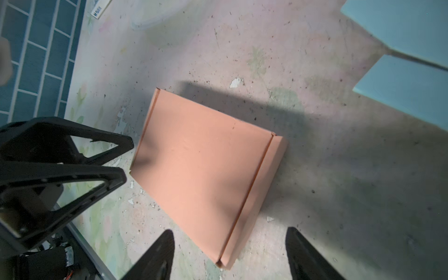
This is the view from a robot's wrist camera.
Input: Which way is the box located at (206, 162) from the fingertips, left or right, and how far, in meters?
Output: About 0.017 meters left, I think.
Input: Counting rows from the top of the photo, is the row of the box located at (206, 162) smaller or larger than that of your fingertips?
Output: The row number is smaller for the box located at (206, 162).
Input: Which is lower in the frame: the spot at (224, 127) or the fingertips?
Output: In the frame, the fingertips appear lower than the spot at (224, 127).
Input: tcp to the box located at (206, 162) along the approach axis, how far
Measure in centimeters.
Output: Something like 5.5 centimeters.
